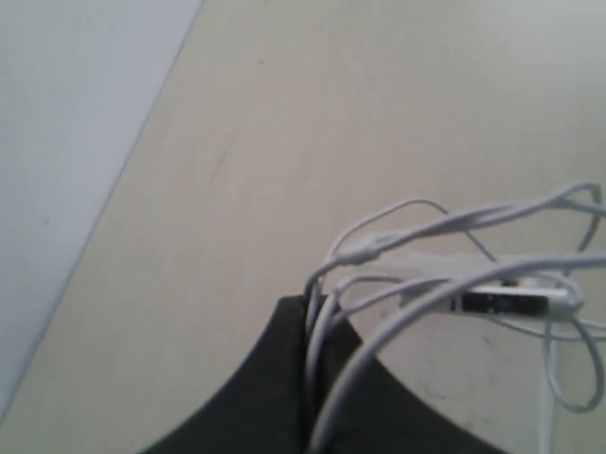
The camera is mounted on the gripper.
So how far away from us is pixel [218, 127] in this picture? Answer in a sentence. Relative to the camera, pixel [218, 127] sits at a depth of 43.2 centimeters.
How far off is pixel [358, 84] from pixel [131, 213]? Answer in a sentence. The distance of pixel [131, 213] from pixel [358, 84] is about 23.4 centimeters.
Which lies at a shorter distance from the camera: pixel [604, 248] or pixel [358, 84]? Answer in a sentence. Between pixel [358, 84] and pixel [604, 248], the nearer to the camera turns out to be pixel [604, 248].
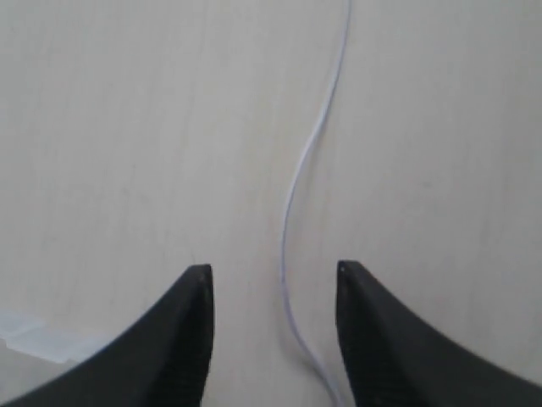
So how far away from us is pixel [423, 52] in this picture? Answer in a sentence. Relative to the camera, pixel [423, 52] sits at a depth of 15.9 centimeters.
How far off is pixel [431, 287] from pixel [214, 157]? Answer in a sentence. The distance of pixel [214, 157] from pixel [431, 287] is about 9.5 centimeters.
